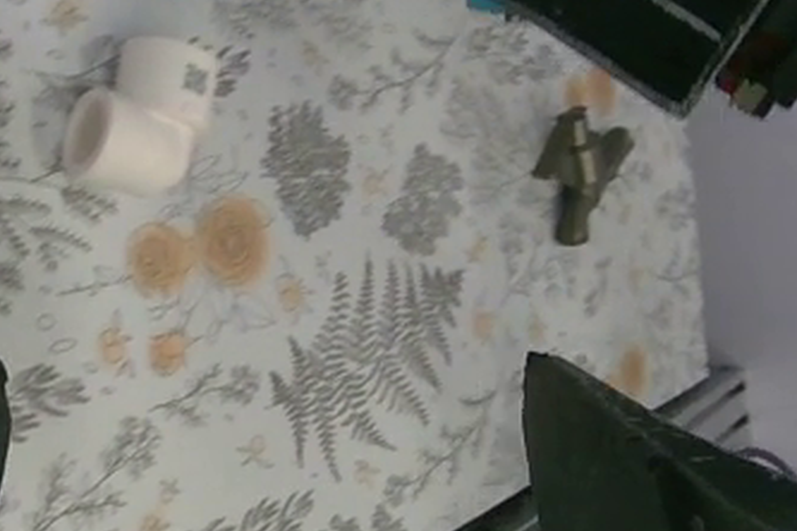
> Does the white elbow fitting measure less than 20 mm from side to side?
no
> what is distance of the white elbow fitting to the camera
The depth is 331 mm.
